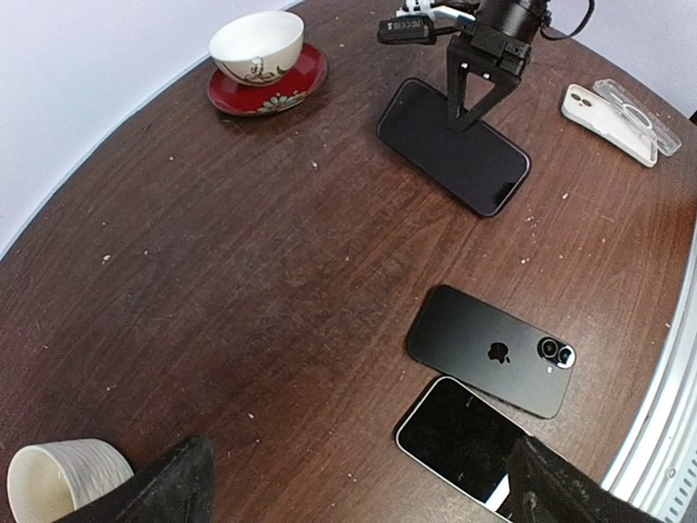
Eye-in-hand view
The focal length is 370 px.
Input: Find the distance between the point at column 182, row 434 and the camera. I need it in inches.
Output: Close to 10.8in.
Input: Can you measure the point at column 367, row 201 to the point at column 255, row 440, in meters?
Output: About 0.241m, straight-line.
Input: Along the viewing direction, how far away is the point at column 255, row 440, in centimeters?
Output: Its depth is about 27.2cm.
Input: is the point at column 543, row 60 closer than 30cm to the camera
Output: Nope.
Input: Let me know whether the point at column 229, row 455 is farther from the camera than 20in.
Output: Nope.
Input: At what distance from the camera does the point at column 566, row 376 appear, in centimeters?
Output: Estimated at 27.8cm.
